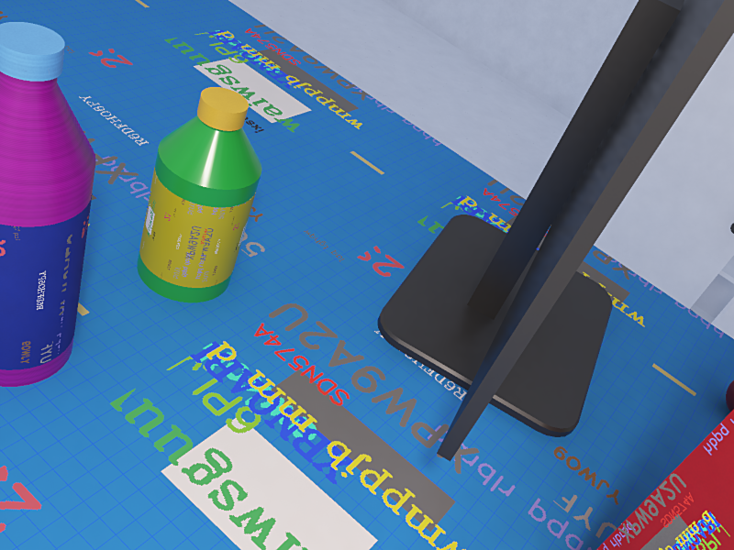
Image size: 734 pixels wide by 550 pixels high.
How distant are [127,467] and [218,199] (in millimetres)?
172

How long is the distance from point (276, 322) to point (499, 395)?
172 millimetres

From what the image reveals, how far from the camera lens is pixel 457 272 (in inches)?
25.88

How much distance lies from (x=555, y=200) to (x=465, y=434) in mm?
240

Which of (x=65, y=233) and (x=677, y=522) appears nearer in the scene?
(x=677, y=522)

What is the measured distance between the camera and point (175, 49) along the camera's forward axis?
814mm

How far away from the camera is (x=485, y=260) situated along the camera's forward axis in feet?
2.250

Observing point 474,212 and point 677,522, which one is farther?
point 474,212

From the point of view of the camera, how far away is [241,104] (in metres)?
0.478

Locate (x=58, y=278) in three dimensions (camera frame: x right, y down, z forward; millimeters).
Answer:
(-165, 2, 405)

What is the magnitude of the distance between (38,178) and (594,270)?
1.806 feet

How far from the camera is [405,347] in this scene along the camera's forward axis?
567 millimetres

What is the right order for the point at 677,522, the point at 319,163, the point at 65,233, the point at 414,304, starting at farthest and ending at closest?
the point at 319,163
the point at 414,304
the point at 65,233
the point at 677,522

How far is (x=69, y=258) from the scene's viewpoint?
1.324 ft

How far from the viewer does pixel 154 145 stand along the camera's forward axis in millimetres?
670

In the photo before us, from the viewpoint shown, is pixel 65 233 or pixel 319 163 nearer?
pixel 65 233

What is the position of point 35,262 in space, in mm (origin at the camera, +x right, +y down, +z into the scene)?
(-169, -6, 387)

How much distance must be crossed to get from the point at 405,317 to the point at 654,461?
0.710 ft

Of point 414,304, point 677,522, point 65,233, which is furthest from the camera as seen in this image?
point 414,304

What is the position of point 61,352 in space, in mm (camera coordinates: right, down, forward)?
(-182, 46, 452)

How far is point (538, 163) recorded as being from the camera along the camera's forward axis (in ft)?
7.898

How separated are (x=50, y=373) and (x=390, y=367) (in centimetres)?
23.1

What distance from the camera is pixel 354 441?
49.5cm
